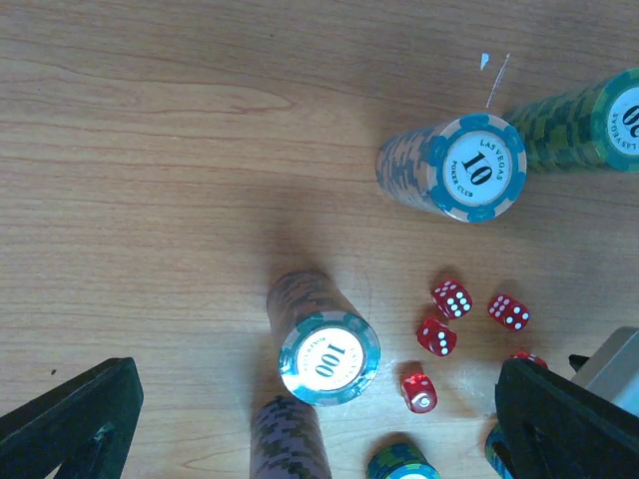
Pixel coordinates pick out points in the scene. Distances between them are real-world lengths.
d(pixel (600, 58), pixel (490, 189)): 5.6 inches
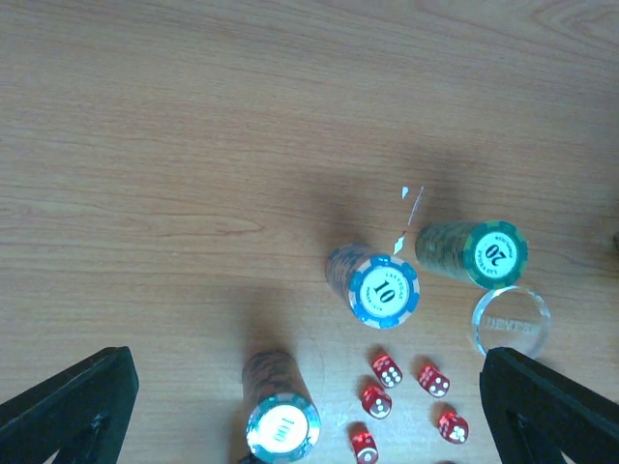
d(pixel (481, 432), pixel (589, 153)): 9.2 inches
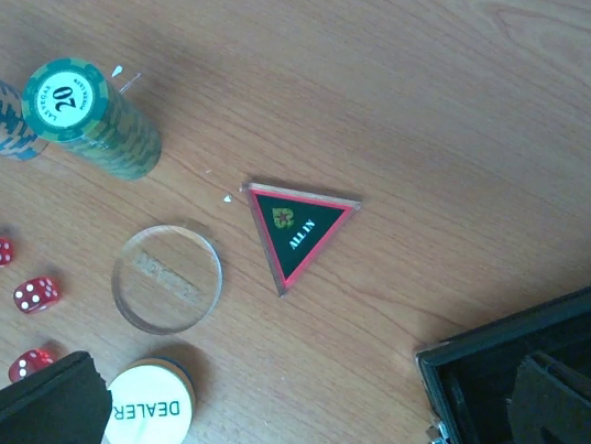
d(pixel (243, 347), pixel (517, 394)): 6.9 inches
